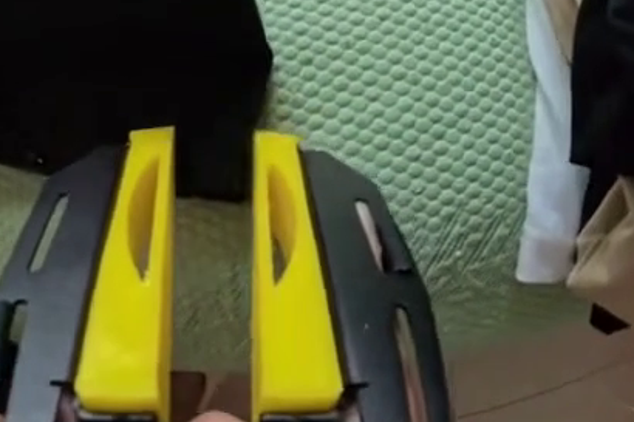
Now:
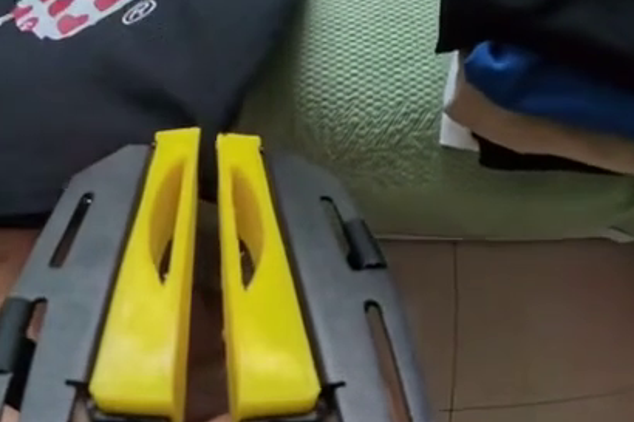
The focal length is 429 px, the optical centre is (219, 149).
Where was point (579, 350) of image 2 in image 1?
[582, 327]
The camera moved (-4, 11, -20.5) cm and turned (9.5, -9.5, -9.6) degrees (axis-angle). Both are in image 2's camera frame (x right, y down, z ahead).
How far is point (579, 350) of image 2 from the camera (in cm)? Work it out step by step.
Match in image 1: (582, 327)
Lens distortion: too large to triangulate
Depth by eye ≈ 56.4 cm
